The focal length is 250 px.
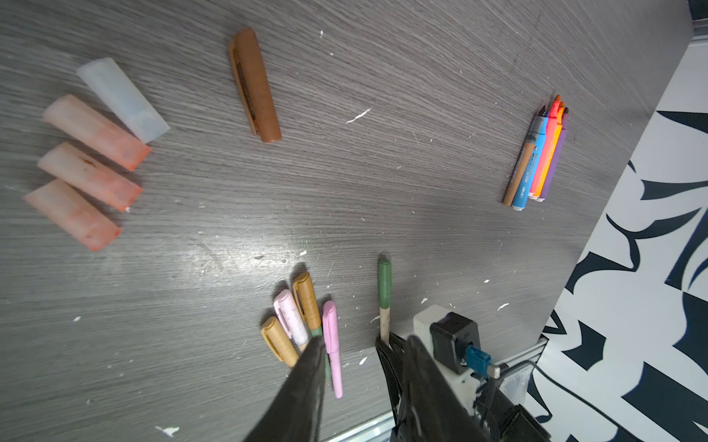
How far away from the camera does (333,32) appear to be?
0.550ft

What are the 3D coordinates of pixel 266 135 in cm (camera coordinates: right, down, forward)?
(-6.0, -4.6, 15.8)

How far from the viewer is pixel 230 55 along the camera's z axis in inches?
5.54

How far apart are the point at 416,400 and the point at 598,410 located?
2.794 ft

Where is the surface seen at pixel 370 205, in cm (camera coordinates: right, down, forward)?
(0.9, -0.6, 23.2)

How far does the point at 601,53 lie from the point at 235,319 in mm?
543

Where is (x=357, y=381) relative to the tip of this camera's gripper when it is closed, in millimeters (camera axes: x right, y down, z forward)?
(-4, 153, 222)

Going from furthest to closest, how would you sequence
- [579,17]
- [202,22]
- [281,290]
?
[579,17]
[281,290]
[202,22]

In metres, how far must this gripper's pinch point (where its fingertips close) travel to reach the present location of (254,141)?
0.138

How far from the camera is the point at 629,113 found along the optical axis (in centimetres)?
45.5

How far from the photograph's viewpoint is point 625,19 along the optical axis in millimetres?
341

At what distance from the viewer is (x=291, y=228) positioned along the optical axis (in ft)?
0.659

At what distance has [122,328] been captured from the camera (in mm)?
166

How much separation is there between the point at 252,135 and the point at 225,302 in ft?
0.406

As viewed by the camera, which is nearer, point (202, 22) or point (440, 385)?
point (440, 385)

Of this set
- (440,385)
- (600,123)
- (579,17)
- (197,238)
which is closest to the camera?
(440,385)

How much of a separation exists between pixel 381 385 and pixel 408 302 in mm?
131

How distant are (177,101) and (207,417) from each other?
25.1 cm

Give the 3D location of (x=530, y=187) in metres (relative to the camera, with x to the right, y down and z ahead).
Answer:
(0.232, -0.031, 0.338)

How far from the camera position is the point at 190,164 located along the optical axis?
153 millimetres

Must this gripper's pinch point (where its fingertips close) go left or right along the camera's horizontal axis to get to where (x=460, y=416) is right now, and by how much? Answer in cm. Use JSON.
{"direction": "right", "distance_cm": 2.4}

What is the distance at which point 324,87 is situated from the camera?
0.581ft

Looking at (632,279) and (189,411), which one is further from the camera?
(632,279)

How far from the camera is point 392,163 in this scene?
0.751ft

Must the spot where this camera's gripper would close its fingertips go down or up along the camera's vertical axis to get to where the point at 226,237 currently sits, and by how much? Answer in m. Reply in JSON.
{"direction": "up", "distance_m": 0.034}

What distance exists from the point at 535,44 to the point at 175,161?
35.7 centimetres

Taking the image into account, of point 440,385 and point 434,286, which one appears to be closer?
point 440,385
